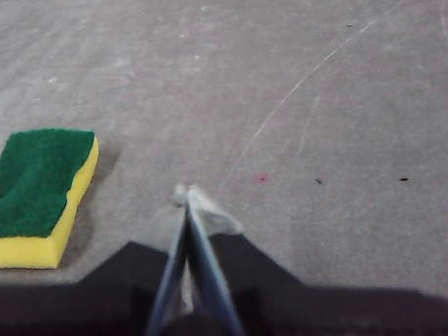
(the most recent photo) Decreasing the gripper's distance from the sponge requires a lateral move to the left.
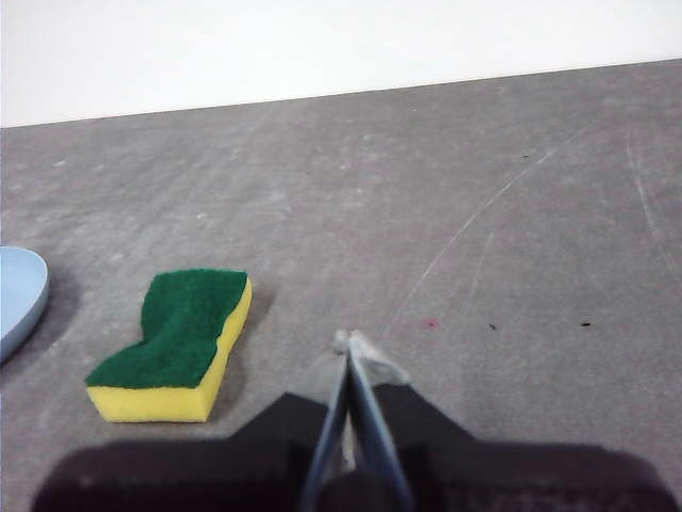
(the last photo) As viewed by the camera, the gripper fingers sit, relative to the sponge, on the right.
